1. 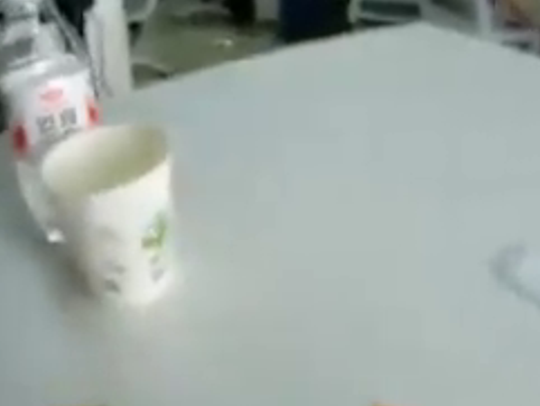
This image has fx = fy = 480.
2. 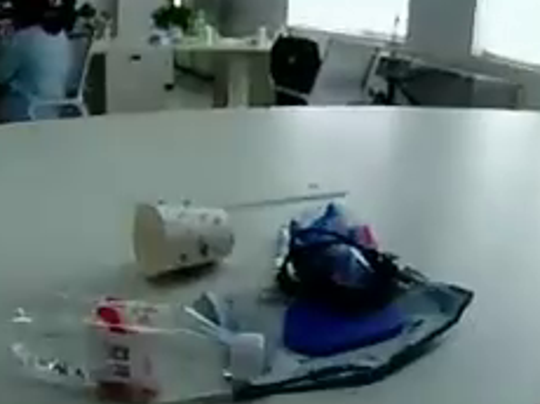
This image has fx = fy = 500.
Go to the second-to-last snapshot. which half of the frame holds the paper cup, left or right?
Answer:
left
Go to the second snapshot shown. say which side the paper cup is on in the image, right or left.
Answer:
left
